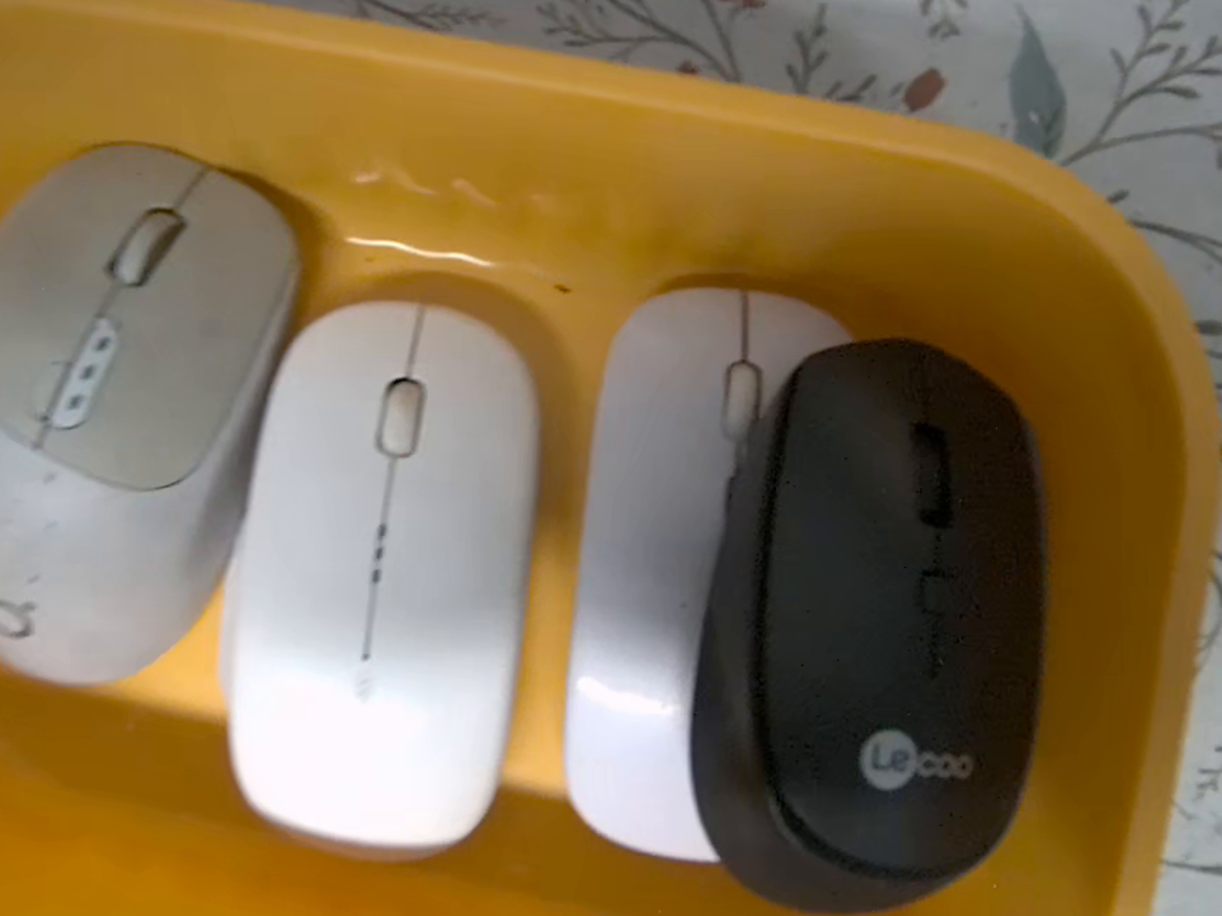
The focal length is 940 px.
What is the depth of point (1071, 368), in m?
0.16
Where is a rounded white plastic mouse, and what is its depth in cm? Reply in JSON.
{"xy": [703, 358], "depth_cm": 19.4}
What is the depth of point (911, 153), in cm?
14.9
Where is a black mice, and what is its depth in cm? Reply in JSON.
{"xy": [871, 644], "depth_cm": 16.1}
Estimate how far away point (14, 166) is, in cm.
19.1
